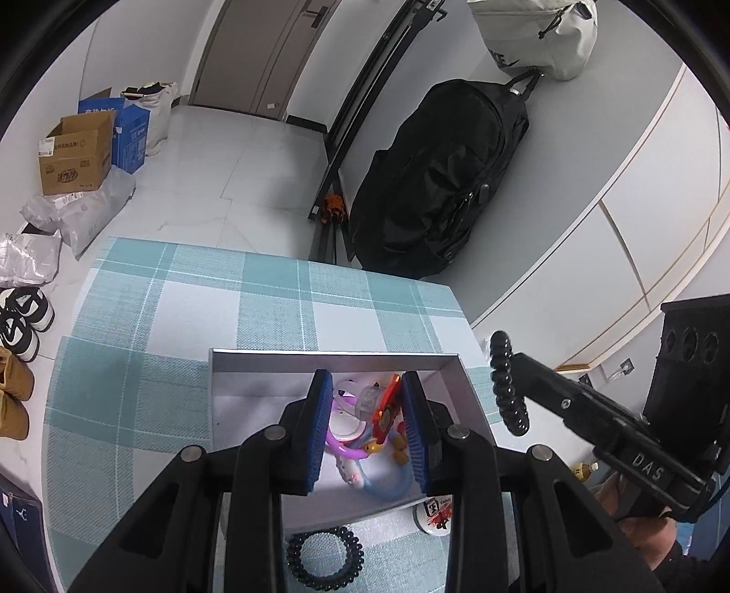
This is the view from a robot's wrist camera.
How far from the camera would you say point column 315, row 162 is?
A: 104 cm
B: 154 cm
B
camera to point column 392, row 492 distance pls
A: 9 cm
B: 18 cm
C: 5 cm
B
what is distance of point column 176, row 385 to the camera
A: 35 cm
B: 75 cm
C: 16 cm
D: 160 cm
C
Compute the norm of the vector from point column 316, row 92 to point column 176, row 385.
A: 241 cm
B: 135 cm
A
